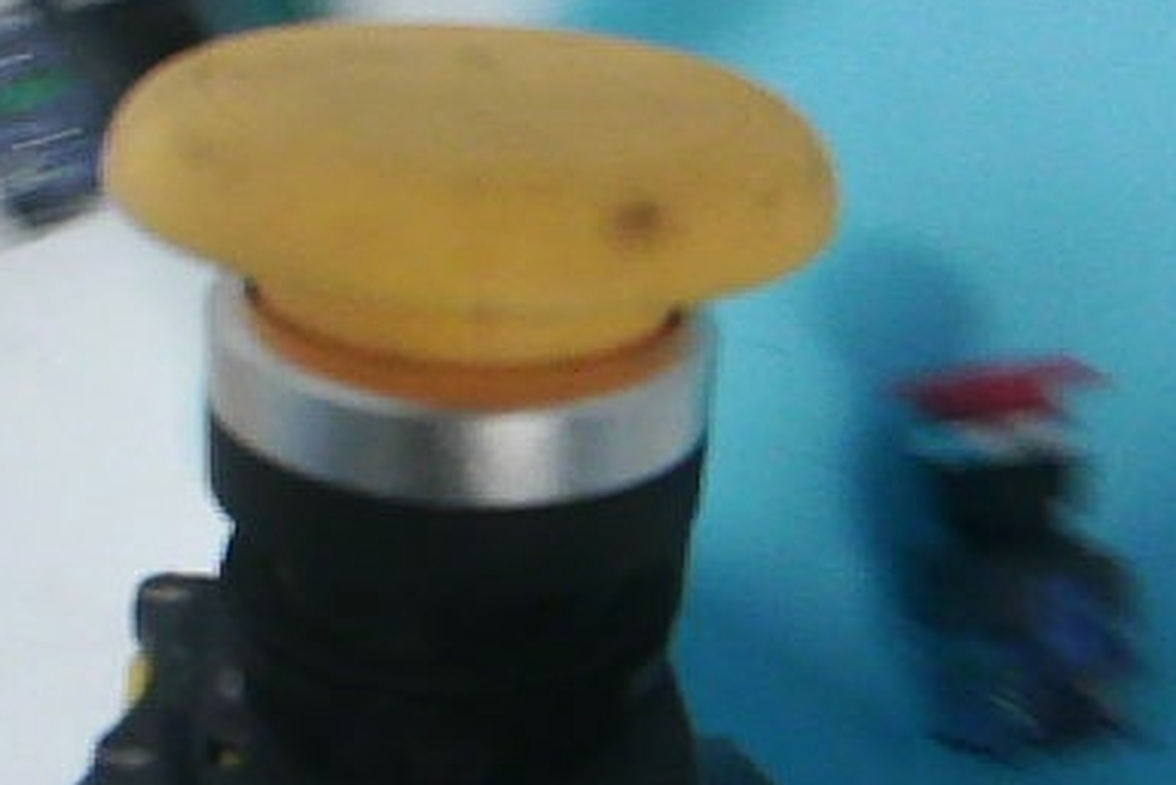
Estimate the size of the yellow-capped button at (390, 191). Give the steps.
Physical size ≈ 3.9 cm
Opposite edges: (104, 179), (834, 212)
Size in the image = √((834 - 104)² + (212 - 179)²) = 731 px
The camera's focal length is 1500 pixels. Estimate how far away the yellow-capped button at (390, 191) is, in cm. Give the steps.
Distance from the camera = focal length · physical size / size in the image = 1500 · 3.9 / 731 = 8.0 cm
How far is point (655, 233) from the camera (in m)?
0.07
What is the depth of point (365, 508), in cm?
8.2
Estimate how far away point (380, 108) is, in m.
0.08
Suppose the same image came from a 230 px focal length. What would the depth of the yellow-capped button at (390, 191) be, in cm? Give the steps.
Distance from the camera = focal length · physical size / size in the image = 230 · 3.9 / 731 = 1.2 cm
